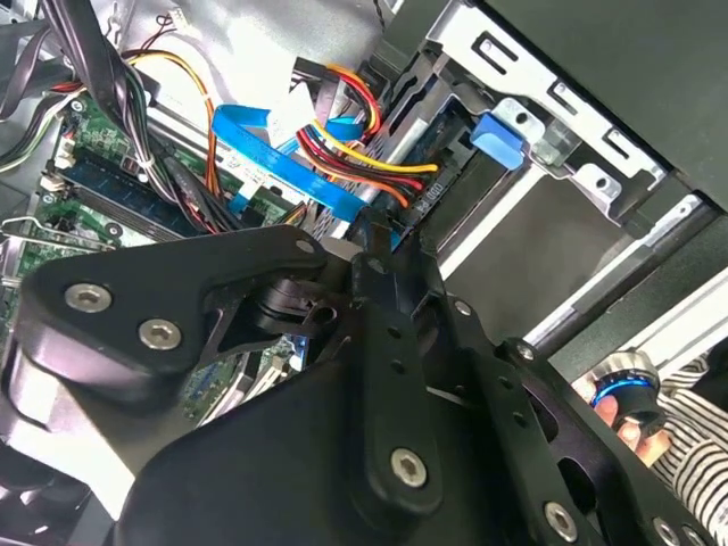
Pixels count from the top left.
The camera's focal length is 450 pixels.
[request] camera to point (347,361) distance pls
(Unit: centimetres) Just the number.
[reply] 8.6
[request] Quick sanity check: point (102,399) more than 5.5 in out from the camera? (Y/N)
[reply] N
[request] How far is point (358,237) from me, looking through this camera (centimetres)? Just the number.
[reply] 14.1
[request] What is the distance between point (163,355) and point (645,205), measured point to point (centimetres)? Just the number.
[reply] 13.9
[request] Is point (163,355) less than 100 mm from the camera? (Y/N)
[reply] Y
